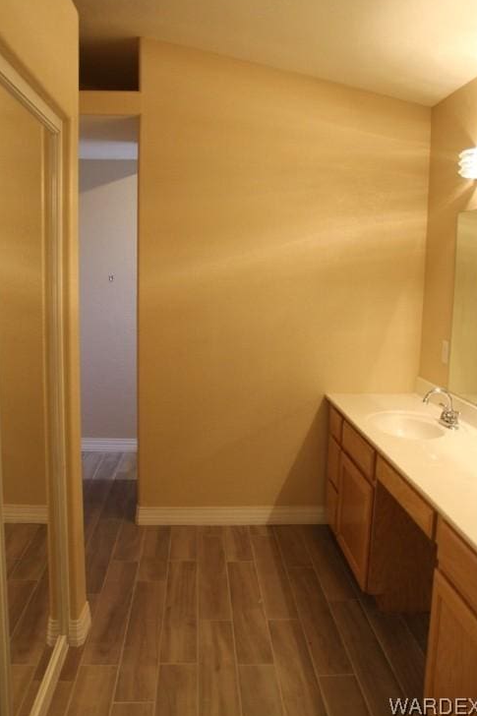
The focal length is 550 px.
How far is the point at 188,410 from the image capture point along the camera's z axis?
3142mm

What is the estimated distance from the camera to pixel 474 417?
2.48 m

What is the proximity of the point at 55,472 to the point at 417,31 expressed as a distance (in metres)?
2.22

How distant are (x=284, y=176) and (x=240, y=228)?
372 mm

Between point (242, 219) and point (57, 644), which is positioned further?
point (242, 219)

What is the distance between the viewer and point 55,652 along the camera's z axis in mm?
2028

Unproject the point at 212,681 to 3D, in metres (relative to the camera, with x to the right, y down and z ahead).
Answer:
(-0.09, 1.17, 2.03)

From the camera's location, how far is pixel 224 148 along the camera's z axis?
2.96 metres

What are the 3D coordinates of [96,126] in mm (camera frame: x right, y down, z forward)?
(-799, -1307, 3107)

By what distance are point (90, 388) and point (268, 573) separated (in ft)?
7.68

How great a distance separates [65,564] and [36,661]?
34 cm

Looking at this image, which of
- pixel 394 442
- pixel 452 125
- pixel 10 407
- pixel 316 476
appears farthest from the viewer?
pixel 316 476

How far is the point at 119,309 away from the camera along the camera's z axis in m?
4.40

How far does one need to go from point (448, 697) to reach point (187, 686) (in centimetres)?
90

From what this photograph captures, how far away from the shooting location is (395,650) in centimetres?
222

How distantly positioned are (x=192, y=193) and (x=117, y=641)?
2.17 m

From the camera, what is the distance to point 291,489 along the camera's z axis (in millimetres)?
3266

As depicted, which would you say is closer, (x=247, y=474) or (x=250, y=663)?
(x=250, y=663)

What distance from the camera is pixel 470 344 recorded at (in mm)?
2569

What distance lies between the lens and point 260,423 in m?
3.19

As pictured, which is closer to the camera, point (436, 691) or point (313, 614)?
point (436, 691)

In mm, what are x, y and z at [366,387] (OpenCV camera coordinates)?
(735, 172, 3198)

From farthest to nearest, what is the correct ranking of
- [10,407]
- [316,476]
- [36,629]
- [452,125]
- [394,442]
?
[316,476] > [452,125] > [394,442] > [36,629] > [10,407]
